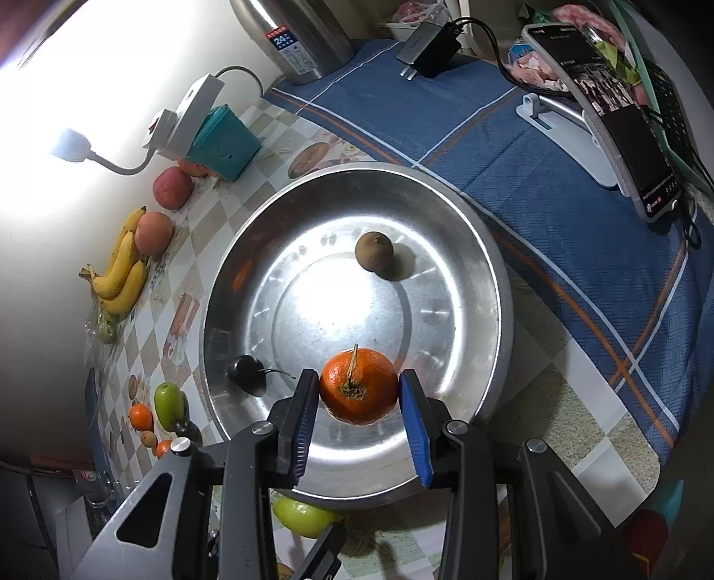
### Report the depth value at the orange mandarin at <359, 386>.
around 11.3 centimeters

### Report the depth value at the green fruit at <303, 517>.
around 13.2 centimeters

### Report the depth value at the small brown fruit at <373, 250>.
around 17.0 centimeters

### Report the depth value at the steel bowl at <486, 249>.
around 12.8 centimeters

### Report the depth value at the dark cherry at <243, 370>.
around 20.2 centimeters

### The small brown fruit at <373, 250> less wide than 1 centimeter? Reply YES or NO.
NO

